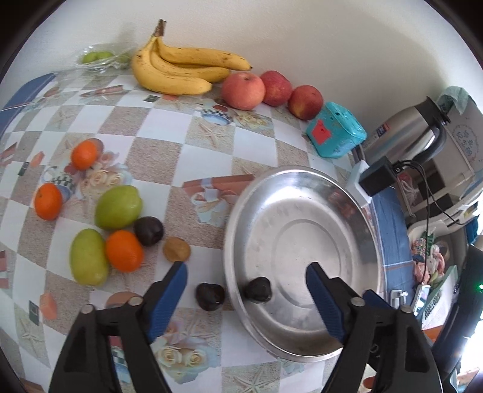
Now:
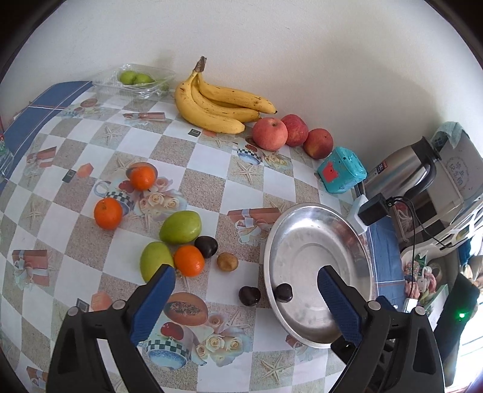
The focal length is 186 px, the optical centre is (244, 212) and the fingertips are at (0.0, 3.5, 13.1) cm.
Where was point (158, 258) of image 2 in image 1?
[83, 249]
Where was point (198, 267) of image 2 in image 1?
[134, 258]
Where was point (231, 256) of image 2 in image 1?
[179, 242]
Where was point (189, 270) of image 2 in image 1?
[120, 262]
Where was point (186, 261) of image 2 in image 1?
[116, 252]
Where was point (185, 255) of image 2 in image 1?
[116, 243]
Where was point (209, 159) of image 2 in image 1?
[165, 124]
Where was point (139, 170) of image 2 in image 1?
[78, 147]
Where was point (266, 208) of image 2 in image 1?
[236, 175]
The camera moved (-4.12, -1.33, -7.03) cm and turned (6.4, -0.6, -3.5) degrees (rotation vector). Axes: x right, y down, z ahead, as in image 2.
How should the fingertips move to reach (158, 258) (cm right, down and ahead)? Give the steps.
Match in image 1: (83, 249)
Lens distortion: too large to triangulate
Estimated depth ≈ 17.4 cm
Right of the camera ≈ -8.9 cm
Down from the camera ≈ 4.7 cm
Offset = (right, down, depth) - fingertips = (-8.9, 4.7, 17.4) - (0.0, 3.5, 13.1) = (-8.9, 1.2, 4.3) cm
Between the fingers? no
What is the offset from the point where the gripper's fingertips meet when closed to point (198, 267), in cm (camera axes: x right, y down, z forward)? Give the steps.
Match in image 1: (134, 258)
Lens distortion: too large to triangulate
Estimated depth ≈ 19.3 cm
Right of the camera ≈ -5.1 cm
Down from the camera ≈ 5.9 cm
Offset = (right, down, depth) - fingertips = (-5.1, 5.9, 19.3) - (0.0, 3.5, 13.1) = (-5.1, 2.4, 6.2) cm
Between the fingers? no
